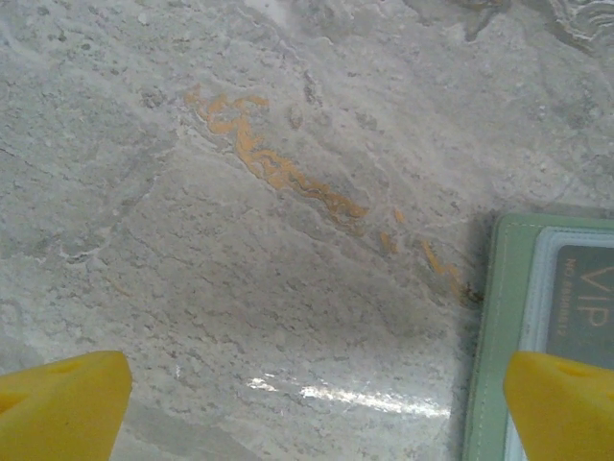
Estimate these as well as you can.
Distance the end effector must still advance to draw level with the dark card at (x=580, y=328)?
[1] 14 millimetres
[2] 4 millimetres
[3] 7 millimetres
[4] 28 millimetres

[4] 28 millimetres

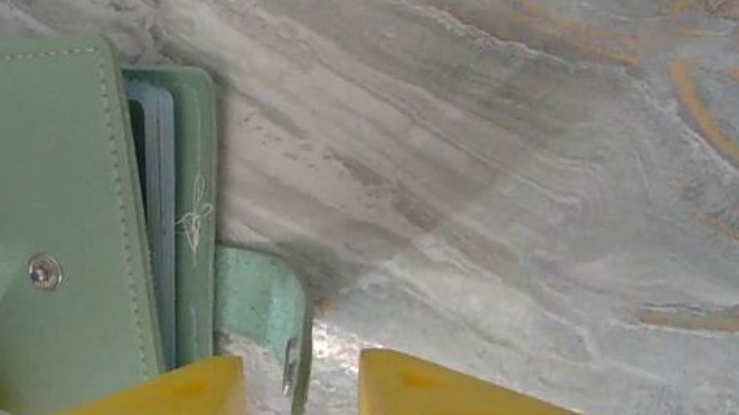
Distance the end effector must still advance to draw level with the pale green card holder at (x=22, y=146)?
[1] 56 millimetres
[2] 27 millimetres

[1] 56 millimetres

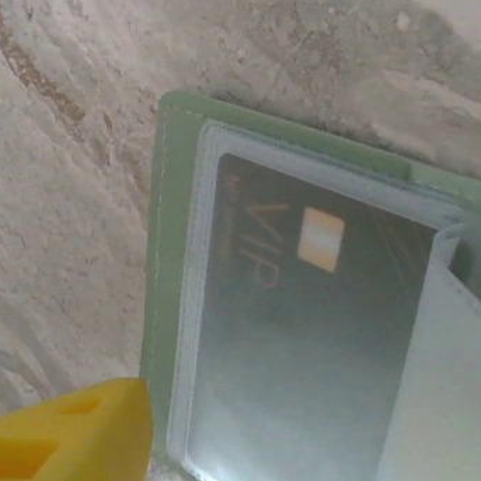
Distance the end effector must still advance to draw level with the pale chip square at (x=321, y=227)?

28 millimetres

